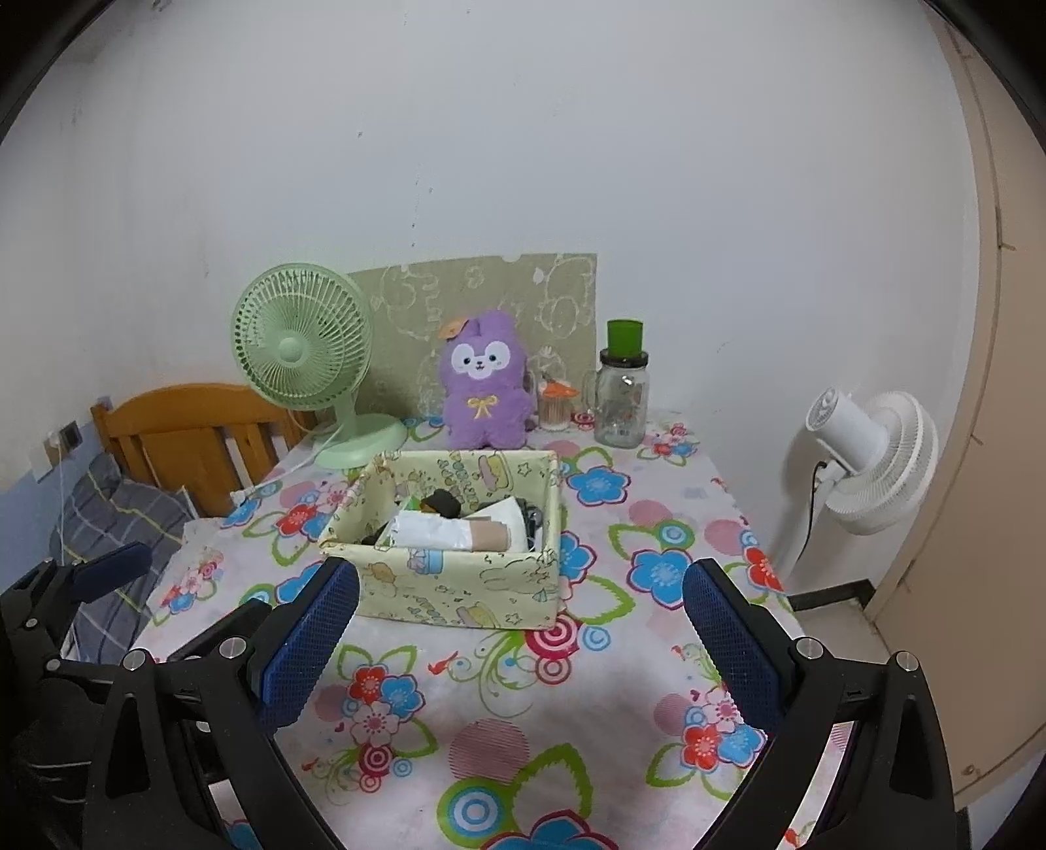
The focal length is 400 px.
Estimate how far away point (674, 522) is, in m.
0.442
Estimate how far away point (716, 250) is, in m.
0.569
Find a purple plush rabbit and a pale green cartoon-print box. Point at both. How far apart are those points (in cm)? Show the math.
Purple plush rabbit: pixel (488, 405), depth ≈ 59.0 cm
Pale green cartoon-print box: pixel (416, 586), depth ≈ 29.9 cm
Difference in the image plane ≈ 17.5 cm
Depth difference = 59.0 − 29.9 = 29.1 cm
Distance = √(difference in the image plane² + depth difference²) = √(17.5² + 29.1²) = 34.0 cm
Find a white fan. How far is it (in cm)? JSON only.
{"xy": [844, 488], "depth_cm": 56.1}
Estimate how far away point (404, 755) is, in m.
0.223
